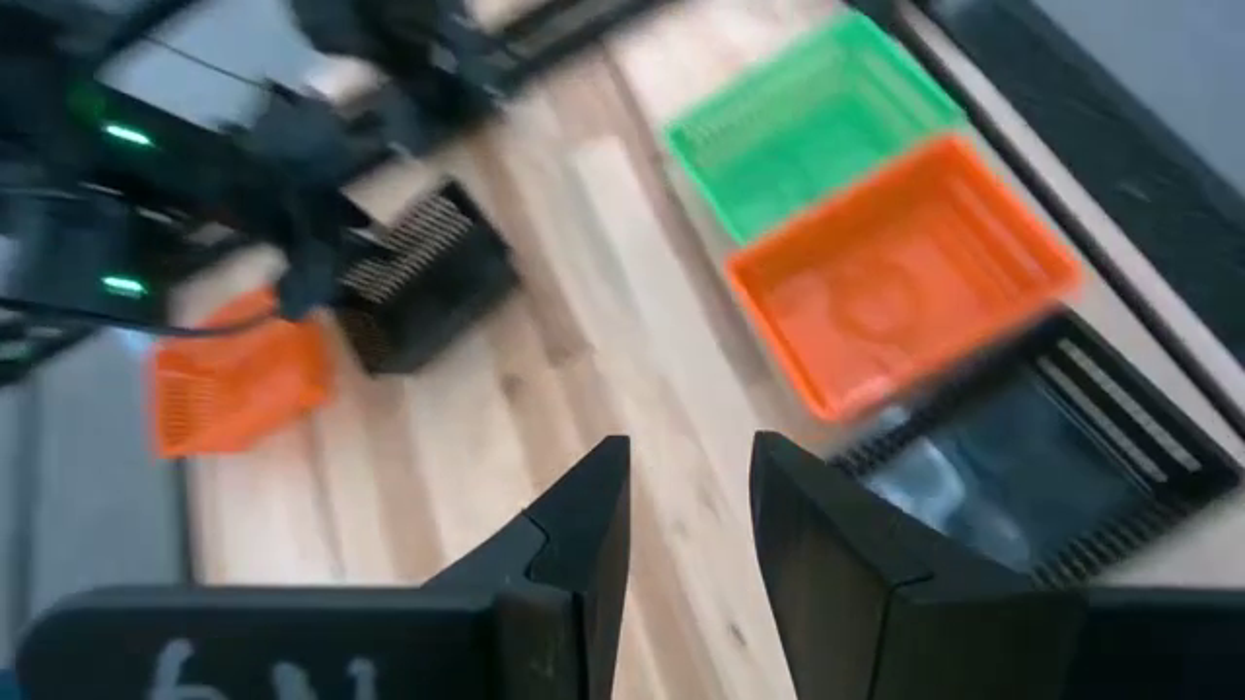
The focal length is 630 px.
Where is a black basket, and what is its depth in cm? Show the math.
Location: (1043, 459)
Opposite edges: (973, 366), (1100, 569)
Apparent size = √((1100 − 973)² + (569 − 366)²) = 239 px
Physical size ≈ 12.8 cm
Depth = focal length × physical size ÷ apparent size = 630 × 12.8 ÷ 239 = 33.7 cm
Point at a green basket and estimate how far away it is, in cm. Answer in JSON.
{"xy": [831, 107], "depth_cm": 44.8}
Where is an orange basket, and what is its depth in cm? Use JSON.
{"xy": [240, 382], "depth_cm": 60.7}
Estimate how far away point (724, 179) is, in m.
0.47
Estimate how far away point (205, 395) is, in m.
0.61
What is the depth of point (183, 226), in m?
0.40
